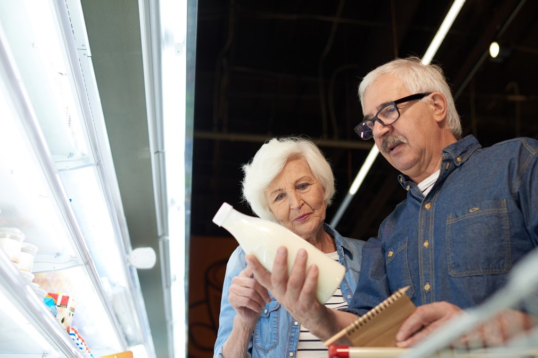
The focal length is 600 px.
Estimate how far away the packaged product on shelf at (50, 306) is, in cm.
225.8
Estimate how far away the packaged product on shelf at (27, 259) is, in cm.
201.0
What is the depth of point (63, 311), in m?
2.488
